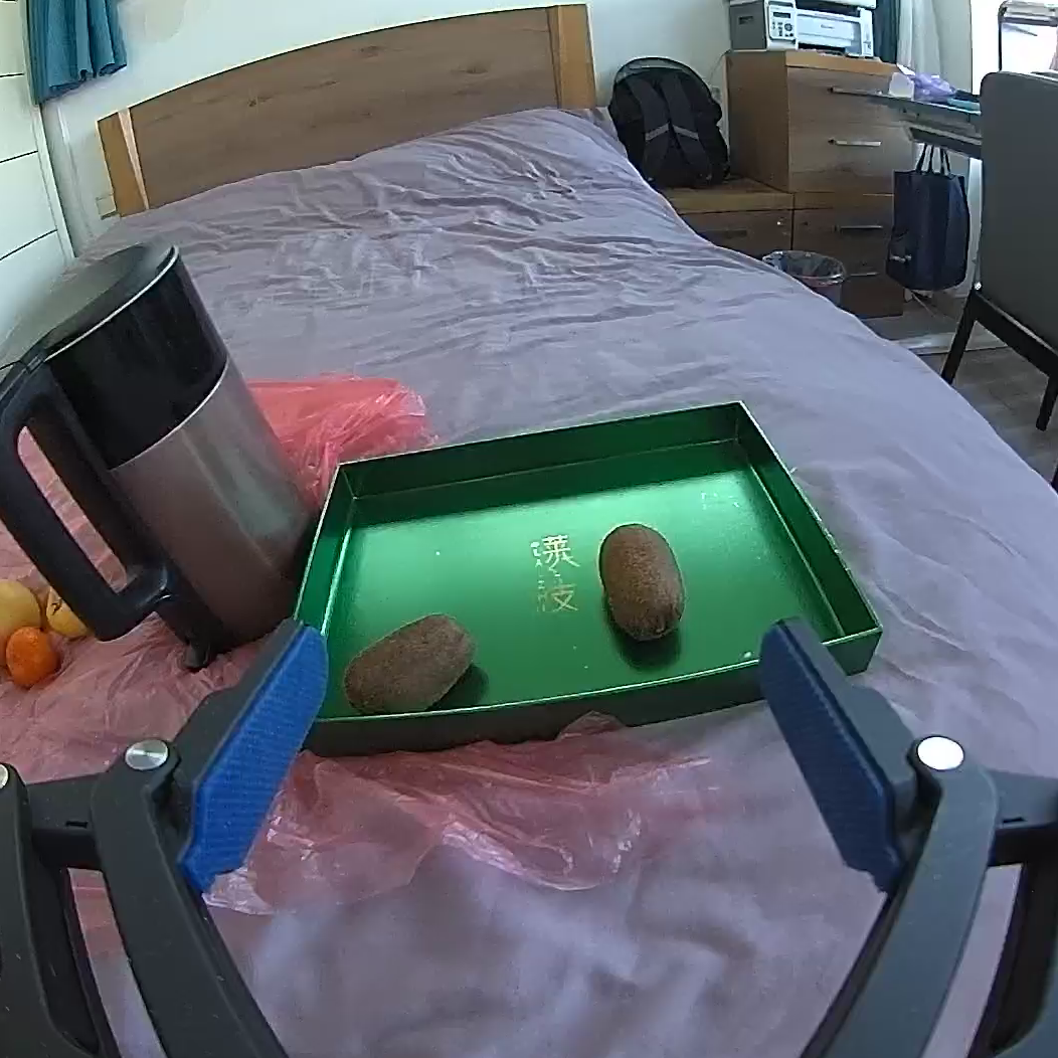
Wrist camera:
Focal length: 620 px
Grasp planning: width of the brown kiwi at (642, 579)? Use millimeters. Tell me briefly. Best guess: 40 millimeters.
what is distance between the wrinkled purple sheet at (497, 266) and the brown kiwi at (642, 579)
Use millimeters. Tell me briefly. Approximately 642 millimeters.
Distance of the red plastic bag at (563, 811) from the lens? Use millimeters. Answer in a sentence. The depth is 233 millimeters.
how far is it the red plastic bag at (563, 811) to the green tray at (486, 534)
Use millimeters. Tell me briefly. Around 203 millimeters, point to point.
